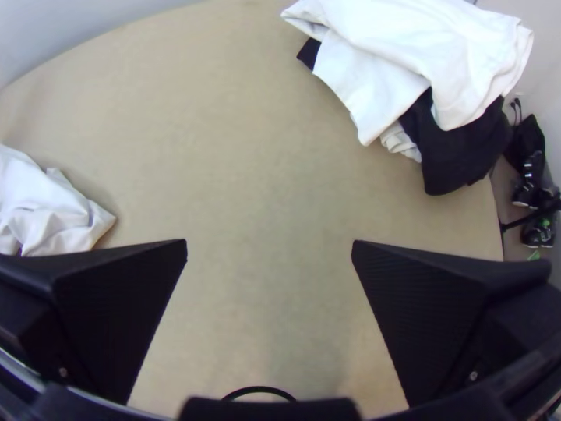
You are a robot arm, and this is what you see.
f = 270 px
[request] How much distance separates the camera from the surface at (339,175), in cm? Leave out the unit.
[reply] 28.9
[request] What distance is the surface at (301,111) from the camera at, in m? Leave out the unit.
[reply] 0.312
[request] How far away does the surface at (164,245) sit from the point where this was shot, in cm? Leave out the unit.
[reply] 8.8
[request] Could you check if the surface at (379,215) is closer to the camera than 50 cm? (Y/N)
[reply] Y
